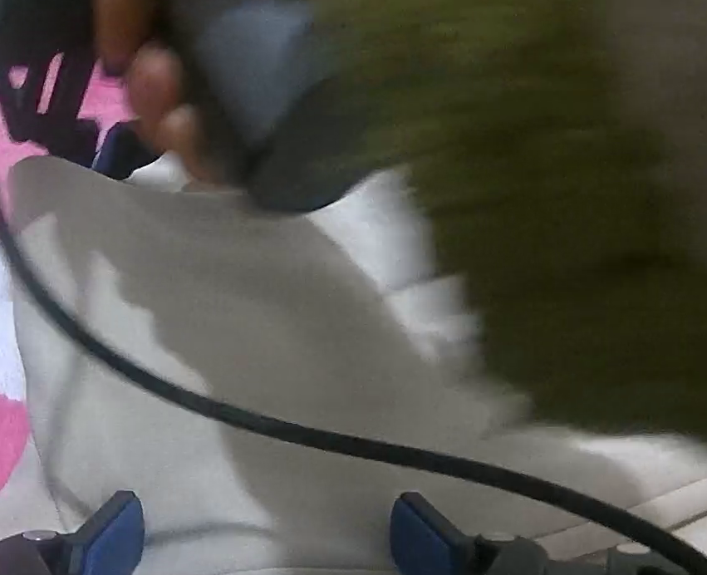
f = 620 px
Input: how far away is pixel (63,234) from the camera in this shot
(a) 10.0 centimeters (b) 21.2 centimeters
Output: (b)
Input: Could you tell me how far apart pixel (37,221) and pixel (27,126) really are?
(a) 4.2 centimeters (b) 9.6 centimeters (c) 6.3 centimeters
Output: (a)
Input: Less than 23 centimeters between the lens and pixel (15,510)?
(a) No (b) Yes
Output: (b)
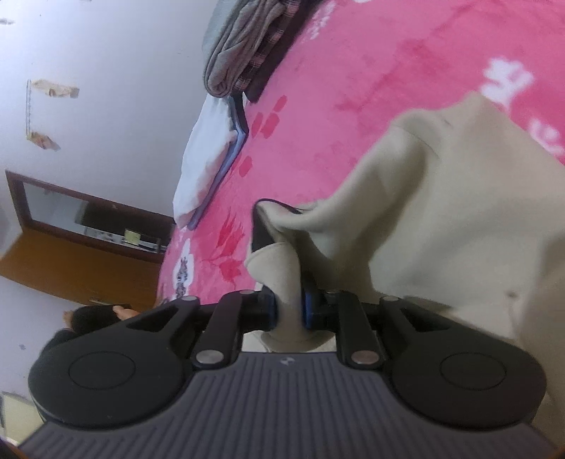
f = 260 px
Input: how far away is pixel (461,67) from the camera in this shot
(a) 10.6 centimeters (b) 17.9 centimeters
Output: (a)
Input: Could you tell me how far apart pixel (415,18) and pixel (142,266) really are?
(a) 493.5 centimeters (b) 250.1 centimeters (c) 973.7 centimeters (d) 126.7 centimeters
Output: (b)
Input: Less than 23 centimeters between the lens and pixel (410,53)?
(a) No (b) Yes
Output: (b)
